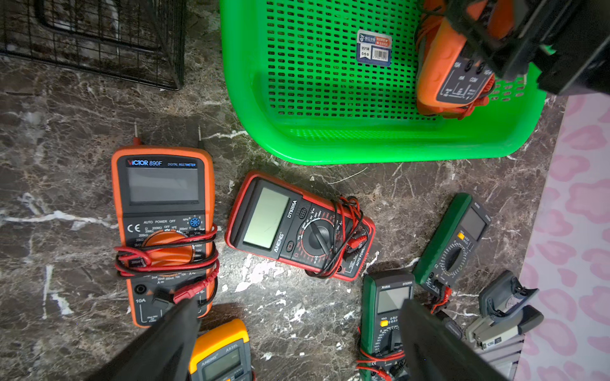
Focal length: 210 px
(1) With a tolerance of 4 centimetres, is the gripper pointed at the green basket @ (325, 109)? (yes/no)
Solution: no
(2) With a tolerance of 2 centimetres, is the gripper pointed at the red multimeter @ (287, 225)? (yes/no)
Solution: no
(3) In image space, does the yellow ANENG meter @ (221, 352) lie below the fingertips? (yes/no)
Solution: yes
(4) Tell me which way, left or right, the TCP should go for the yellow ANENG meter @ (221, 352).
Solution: left
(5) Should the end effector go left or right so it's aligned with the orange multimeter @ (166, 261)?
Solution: left
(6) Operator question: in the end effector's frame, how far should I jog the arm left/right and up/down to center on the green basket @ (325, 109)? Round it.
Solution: 3 centimetres right, 5 centimetres up
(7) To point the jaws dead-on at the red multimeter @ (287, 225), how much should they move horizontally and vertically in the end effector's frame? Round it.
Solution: 1 centimetre left, 6 centimetres down
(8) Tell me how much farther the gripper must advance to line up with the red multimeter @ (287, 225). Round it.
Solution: about 14 centimetres
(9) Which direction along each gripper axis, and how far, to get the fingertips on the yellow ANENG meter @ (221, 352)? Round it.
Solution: 9 centimetres left, 18 centimetres down, 8 centimetres forward
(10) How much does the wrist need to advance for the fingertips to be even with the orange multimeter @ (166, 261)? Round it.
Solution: about 9 centimetres
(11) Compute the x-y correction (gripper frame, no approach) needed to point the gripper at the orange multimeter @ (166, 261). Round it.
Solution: 12 centimetres left, 6 centimetres down
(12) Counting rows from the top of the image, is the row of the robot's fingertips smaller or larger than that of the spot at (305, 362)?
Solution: smaller
